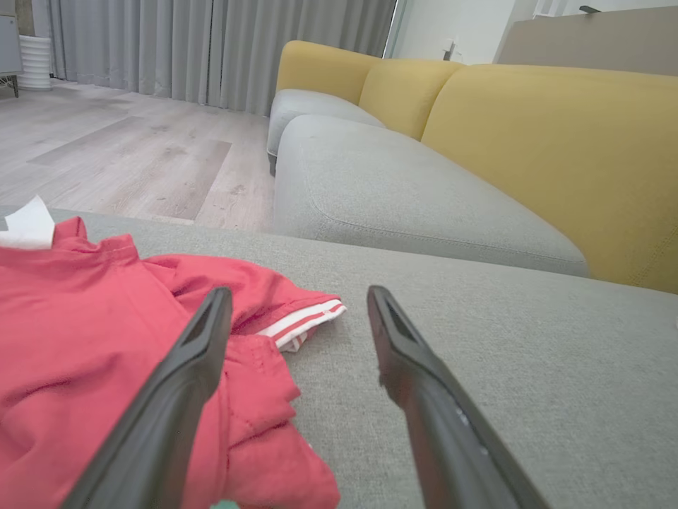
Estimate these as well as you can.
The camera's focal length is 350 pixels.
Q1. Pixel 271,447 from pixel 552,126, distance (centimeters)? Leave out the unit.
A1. 101.6

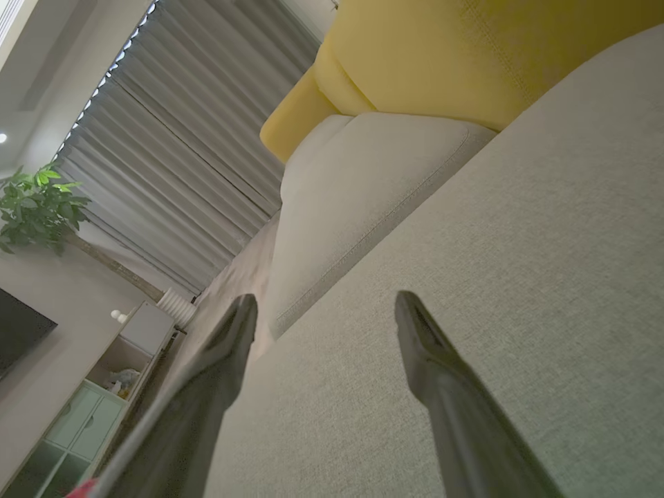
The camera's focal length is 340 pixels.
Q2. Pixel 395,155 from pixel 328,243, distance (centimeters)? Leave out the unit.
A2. 22.0

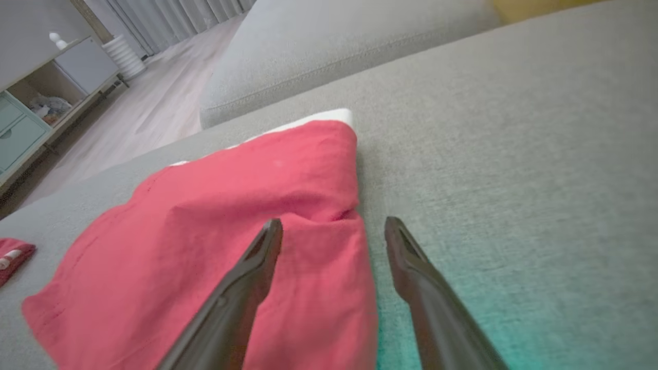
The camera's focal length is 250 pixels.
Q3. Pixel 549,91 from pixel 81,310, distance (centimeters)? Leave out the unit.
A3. 28.3

